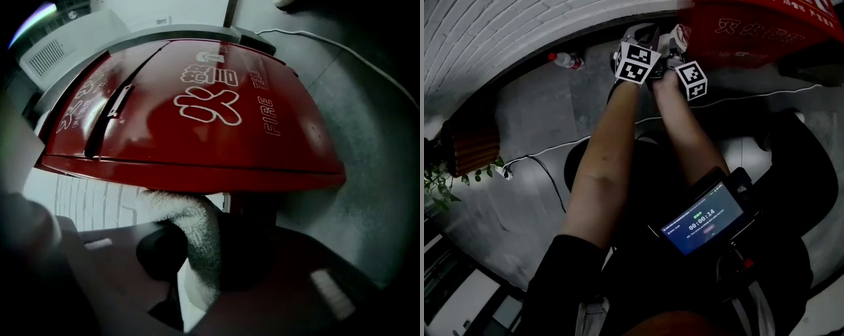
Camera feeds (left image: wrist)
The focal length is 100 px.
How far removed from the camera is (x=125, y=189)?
25.4cm

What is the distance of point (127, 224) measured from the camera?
0.23 metres

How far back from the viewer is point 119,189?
250 millimetres
